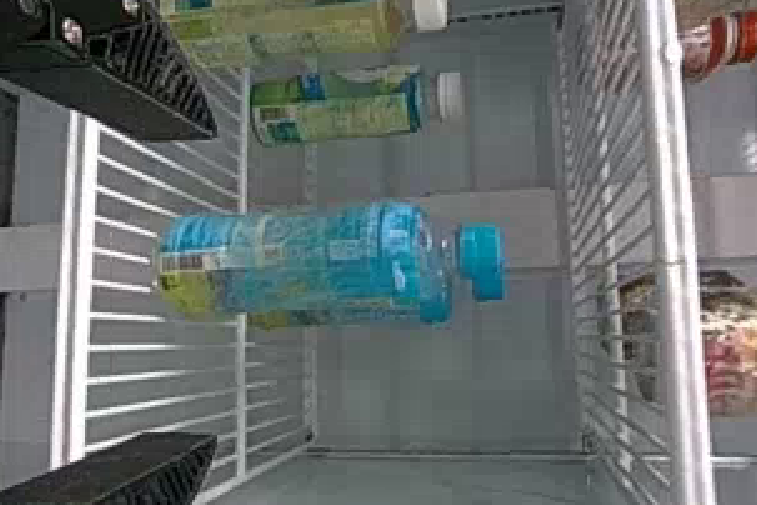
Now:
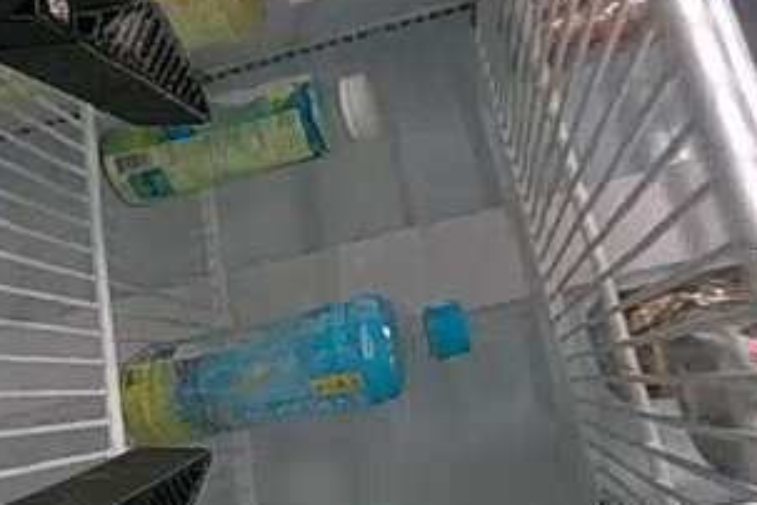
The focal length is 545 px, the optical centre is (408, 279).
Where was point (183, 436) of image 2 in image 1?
[284, 322]
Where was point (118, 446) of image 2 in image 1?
[242, 320]
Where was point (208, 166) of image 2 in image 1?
[329, 126]
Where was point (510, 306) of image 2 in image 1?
[543, 271]
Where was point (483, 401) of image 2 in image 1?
[505, 343]
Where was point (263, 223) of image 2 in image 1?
[352, 168]
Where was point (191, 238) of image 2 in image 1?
[292, 171]
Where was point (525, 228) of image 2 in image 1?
[567, 210]
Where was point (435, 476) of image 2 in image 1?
[457, 393]
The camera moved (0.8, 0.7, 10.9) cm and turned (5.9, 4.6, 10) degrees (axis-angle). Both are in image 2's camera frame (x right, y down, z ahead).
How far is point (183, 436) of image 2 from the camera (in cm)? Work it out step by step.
Same point in image 1: (284, 322)
Lens distortion: small
Corrected for the turn = (284, 322) rotated by (-5.9, -4.6, -10) degrees = (250, 406)
Shift in x = 250 − 183 = 67 px
Pixels from centre = 250 − 408 = -158 px
Depth = (focal length × move right − pixels from centre × move ahead) ÷ shift = (545 × 0.8 − (-158) × 10.9) ÷ 67 = (436 − (-1722.2)) ÷ 67 = 2158.2 ÷ 67 = 32.2 cm
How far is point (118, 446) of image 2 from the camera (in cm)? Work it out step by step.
Same point in image 1: (242, 320)
Lens distortion: small
Corrected for the turn = (242, 320) rotated by (-5.9, -4.6, -10) degrees = (205, 412)
Shift in x = 205 − 118 = 87 px
Pixels from centre = 205 − 408 = -203 px
Depth = (focal length × move right − pixels from centre × move ahead) ÷ shift = (545 × 0.8 − (-203) × 10.9) ÷ 87 = (436 − (-2212.7)) ÷ 87 = 2648.7 ÷ 87 = 30.4 cm
